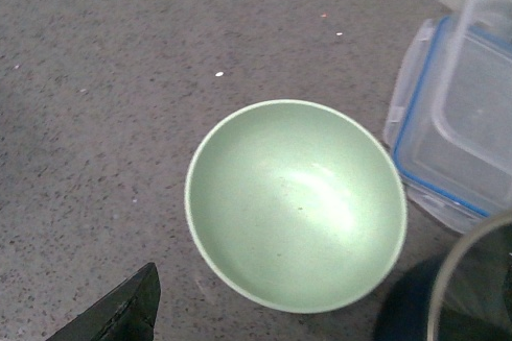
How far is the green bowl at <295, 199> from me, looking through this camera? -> The green bowl at <295, 199> sits about 0.307 m away.
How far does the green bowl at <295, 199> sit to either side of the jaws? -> 0.005 m to the left.
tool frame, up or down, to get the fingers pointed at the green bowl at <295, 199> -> To aim directly at the green bowl at <295, 199>, the end effector must shift, in its own frame, down.
